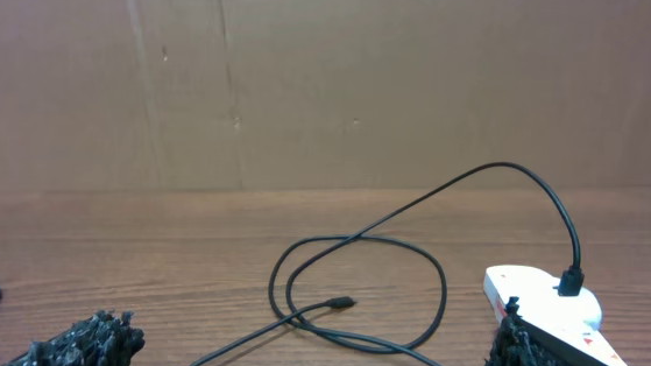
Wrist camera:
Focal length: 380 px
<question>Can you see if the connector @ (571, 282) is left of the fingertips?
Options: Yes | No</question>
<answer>No</answer>
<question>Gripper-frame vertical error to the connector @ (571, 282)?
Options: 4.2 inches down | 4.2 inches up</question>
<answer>4.2 inches down</answer>
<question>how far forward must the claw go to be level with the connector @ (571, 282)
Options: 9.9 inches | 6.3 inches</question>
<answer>6.3 inches</answer>
